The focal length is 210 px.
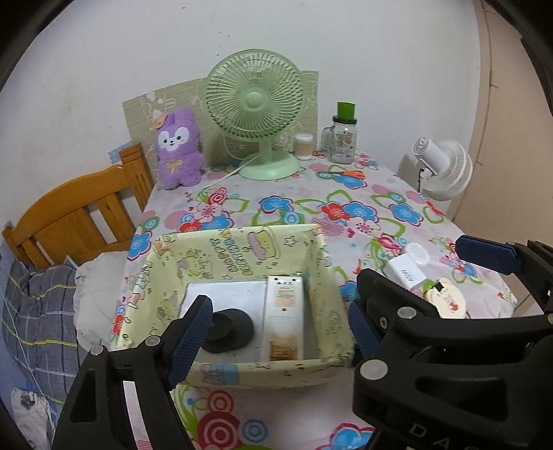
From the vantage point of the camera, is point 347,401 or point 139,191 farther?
point 139,191

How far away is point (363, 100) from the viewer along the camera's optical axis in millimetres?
587

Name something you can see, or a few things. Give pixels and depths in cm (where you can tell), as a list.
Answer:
- yellow fabric box (241,249): 24.5 cm
- black round disc (230,329): 22.7 cm
- wooden chair (76,214)

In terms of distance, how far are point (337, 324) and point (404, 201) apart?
41.0cm

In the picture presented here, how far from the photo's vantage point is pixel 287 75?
327 mm

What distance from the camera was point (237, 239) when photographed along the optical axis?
0.778 ft

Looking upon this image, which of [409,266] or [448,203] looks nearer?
[409,266]

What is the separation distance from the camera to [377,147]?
733 mm

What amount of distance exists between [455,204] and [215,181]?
4.680 feet

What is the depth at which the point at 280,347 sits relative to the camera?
198 millimetres

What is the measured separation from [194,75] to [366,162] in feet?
1.909

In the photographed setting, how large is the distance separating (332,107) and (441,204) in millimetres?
1040

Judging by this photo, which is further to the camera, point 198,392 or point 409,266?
point 409,266

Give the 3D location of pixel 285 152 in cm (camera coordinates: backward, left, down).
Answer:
(-60.7, -2.0, -27.3)

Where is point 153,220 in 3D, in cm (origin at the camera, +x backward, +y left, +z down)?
(-42.2, 28.4, -4.8)

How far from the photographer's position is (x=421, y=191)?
74.4 centimetres

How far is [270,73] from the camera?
322mm

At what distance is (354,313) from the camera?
0.099 m
